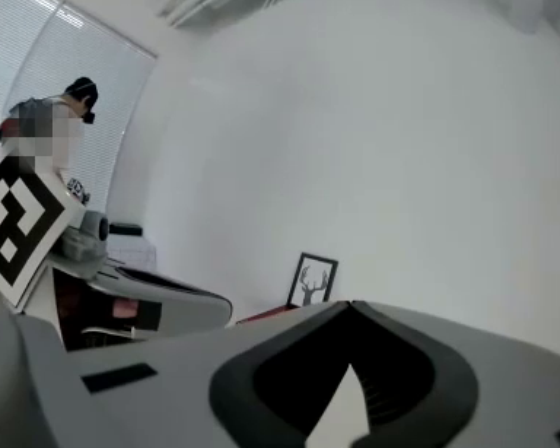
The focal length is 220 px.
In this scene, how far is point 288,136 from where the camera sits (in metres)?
0.935

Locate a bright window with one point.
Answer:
[40,32]

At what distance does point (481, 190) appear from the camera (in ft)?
1.462

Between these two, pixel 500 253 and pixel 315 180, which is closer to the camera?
pixel 500 253

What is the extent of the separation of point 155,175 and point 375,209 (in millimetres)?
1842

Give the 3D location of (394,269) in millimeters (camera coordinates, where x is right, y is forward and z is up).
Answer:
(340, 611, -149)

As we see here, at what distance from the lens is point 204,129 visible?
1409 mm

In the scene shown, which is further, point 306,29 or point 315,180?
point 306,29

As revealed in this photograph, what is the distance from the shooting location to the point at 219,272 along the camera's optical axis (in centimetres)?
114.0

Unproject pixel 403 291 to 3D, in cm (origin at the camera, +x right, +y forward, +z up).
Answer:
(35.8, 58.9, -21.7)

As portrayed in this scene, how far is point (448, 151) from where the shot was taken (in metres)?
0.511

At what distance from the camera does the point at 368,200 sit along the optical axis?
26.78 inches

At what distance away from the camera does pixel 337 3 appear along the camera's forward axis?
0.849 meters

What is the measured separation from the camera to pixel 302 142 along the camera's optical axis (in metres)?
0.880

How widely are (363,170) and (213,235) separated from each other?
83.3 centimetres

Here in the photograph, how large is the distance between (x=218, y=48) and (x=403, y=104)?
5.679 ft

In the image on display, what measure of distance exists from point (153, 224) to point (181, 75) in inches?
57.15

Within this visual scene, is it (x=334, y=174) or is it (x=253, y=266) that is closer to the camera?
(x=334, y=174)
